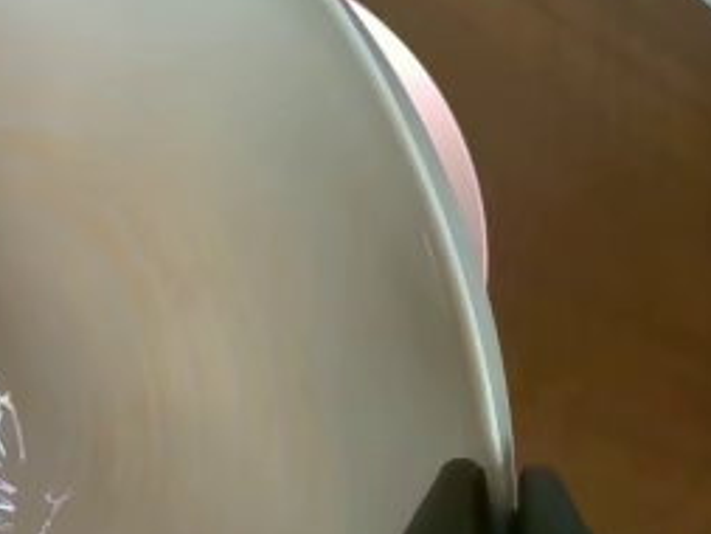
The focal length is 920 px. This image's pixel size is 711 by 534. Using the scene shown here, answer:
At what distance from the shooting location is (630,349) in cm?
46.3

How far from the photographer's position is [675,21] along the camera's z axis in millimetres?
594

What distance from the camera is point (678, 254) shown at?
0.52 m

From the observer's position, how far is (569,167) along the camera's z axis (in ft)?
1.55

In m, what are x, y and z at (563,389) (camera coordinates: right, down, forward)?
(0.098, 0.057, 0.425)

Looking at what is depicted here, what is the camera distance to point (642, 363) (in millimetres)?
467

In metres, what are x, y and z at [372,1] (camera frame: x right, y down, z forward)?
(0.009, -0.123, 0.416)

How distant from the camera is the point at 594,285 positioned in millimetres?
459

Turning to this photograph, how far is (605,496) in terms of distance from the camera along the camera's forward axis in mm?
423

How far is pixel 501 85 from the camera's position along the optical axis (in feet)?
1.50

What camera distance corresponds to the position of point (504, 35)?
1.542ft

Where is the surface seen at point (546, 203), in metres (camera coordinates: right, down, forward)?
(0.097, -0.032, 0.453)
